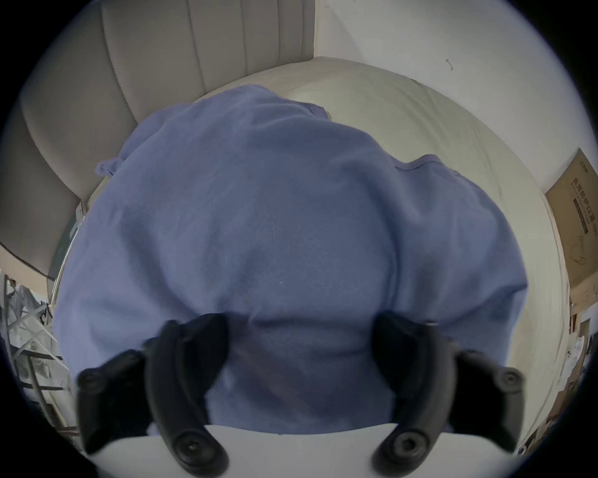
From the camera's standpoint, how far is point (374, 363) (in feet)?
0.274

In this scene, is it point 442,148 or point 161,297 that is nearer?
point 161,297

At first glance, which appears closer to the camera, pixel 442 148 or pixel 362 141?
pixel 362 141

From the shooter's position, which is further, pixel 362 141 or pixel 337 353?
pixel 362 141

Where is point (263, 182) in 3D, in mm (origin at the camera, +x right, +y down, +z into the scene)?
(-24, -40, 116)

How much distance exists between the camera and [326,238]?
0.105 m

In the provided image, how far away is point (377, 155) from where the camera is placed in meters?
0.114

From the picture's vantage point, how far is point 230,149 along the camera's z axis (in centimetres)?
12.5

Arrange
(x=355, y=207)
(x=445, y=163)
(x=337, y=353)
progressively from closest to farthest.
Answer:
(x=337, y=353) → (x=355, y=207) → (x=445, y=163)

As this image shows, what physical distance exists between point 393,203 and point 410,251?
0.034 metres

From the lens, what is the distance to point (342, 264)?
10.0cm

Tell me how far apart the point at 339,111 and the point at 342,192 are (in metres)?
0.158

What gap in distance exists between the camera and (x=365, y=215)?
109mm

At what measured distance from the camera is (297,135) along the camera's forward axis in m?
0.123

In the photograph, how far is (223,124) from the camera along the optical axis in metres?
0.133

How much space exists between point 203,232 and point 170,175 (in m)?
0.072

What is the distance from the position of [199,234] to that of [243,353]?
8.0 centimetres

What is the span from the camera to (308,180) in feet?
0.378

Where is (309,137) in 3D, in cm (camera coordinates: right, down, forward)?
(0.8, -7.9, 12.3)

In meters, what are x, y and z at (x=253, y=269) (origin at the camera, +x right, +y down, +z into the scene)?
(-0.027, 0.017, 0.100)

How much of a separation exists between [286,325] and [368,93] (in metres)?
0.373

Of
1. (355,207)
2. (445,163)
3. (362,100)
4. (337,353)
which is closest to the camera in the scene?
(337,353)

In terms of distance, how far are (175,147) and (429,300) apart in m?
0.245
